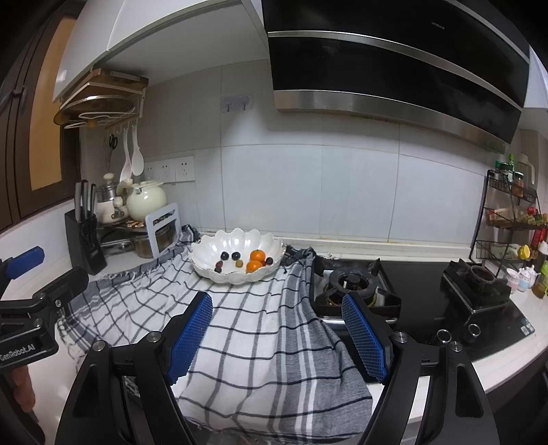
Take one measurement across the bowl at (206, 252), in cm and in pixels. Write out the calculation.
True size ≈ 27.2 cm
Edges: (188, 256), (282, 256)
Apparent size = 282 - 188 = 94 px
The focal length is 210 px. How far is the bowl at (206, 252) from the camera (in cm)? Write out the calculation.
Distance from the camera = focal length * true size / apparent size = 210 * 27.2 / 94 = 60.8 cm
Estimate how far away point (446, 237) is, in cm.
63.5
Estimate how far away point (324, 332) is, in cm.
35.3
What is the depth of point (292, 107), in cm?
49.4
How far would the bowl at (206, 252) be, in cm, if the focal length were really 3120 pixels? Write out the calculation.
Distance from the camera = focal length * true size / apparent size = 3120 * 27.2 / 94 = 902.8 cm
